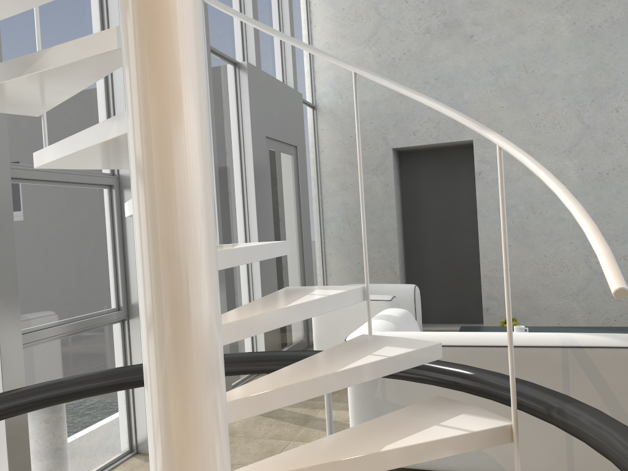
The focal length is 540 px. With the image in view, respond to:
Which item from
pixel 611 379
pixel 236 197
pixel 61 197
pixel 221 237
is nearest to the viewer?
pixel 611 379

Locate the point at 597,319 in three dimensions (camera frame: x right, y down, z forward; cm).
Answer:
(293, 87, 563)

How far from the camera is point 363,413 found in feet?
8.61

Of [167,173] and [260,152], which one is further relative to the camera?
[260,152]

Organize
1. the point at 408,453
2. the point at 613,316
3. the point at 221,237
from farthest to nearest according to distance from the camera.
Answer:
the point at 613,316, the point at 221,237, the point at 408,453

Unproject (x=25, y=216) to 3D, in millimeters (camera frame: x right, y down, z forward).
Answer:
(-1358, -88, 2559)

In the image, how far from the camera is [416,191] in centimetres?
655

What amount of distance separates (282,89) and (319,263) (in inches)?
83.7

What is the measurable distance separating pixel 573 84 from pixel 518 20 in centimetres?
90

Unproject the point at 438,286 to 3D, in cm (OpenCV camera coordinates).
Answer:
(149, 61, 650)

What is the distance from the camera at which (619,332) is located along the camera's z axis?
3768mm

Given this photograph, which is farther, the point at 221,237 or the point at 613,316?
the point at 613,316

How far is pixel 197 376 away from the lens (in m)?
1.30

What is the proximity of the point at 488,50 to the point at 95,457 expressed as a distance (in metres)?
5.33

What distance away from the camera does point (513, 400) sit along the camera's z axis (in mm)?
1683

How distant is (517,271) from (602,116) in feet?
5.91

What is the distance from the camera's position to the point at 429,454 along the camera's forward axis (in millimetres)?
1606

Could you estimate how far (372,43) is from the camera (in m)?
6.31

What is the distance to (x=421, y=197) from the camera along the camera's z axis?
6.54 m

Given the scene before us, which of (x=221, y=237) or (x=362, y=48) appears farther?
(x=362, y=48)

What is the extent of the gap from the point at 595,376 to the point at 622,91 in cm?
426

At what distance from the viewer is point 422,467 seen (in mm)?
2528

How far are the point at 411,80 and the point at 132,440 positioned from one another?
474 cm
